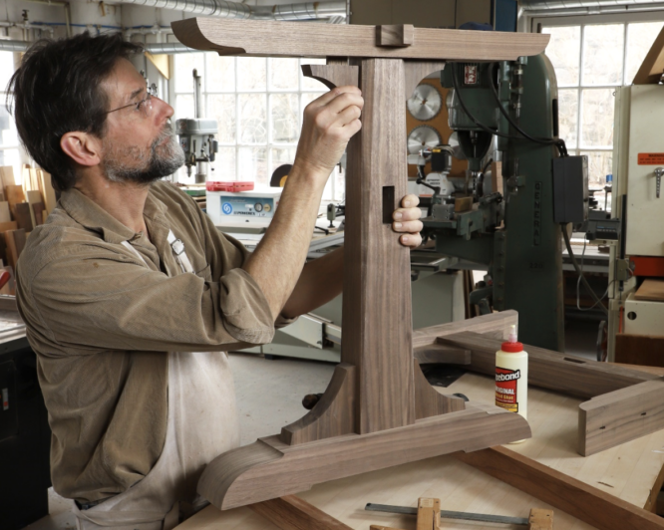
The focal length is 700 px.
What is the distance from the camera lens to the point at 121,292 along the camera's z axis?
97 cm

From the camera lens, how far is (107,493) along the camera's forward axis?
1.13 m

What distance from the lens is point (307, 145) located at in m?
1.00

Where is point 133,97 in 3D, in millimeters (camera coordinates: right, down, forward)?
(-334, -282, 1173)

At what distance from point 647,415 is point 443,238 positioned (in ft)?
6.16

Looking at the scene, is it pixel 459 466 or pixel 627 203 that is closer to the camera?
pixel 459 466

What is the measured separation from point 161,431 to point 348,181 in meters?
0.48

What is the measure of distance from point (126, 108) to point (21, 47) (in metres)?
6.43

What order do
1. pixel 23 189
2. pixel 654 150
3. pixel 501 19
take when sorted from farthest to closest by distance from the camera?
pixel 23 189 → pixel 501 19 → pixel 654 150

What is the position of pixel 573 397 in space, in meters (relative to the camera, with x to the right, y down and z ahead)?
(0.50, 0.27, 1.44)

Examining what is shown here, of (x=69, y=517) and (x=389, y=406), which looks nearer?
(x=389, y=406)

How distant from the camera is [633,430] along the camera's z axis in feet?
4.11

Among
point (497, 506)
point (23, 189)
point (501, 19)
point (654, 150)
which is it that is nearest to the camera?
point (497, 506)

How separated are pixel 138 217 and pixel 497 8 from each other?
458 cm

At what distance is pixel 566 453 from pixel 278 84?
6.70 meters

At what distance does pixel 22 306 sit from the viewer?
43.8 inches

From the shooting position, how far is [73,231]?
106 cm

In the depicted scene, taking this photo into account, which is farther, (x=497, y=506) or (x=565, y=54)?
(x=565, y=54)

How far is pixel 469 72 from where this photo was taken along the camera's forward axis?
267cm

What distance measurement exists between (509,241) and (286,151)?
16.1 feet

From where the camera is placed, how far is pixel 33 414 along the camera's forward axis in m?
2.49

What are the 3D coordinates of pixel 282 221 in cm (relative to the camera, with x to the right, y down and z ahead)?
(-7, -6, 101)

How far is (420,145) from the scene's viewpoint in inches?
231
